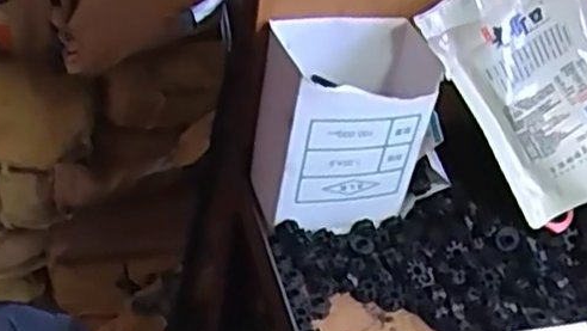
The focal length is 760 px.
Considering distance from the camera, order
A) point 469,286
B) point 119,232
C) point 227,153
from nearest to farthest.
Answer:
point 469,286 < point 227,153 < point 119,232

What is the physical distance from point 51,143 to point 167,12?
0.903 ft

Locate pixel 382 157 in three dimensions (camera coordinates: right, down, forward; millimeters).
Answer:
(70, -7, 610)

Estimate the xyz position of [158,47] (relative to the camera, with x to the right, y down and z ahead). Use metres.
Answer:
(-0.186, -0.162, 1.033)

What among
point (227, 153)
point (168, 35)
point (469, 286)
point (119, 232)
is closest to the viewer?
point (469, 286)

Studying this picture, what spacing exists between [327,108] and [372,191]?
0.336 feet

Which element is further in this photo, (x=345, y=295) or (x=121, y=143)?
(x=121, y=143)

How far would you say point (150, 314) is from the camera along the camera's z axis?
4.399 feet

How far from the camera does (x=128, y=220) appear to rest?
4.110 feet

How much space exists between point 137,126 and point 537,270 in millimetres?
707

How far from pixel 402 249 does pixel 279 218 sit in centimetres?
10.3

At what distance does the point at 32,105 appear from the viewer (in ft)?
3.52

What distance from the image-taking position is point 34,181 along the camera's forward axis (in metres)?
1.13

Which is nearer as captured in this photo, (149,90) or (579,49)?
(579,49)

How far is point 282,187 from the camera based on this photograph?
1.954 feet

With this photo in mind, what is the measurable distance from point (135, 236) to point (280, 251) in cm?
70.9

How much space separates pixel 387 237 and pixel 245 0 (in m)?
0.23

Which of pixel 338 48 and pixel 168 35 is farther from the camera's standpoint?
pixel 168 35

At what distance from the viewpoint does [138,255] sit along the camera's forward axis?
1.31 metres

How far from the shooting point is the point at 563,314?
0.58 metres

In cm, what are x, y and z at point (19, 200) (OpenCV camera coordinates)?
(-41.8, 5.3, 114.0)

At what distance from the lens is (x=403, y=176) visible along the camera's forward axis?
63.5 cm

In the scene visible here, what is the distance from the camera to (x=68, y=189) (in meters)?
1.08
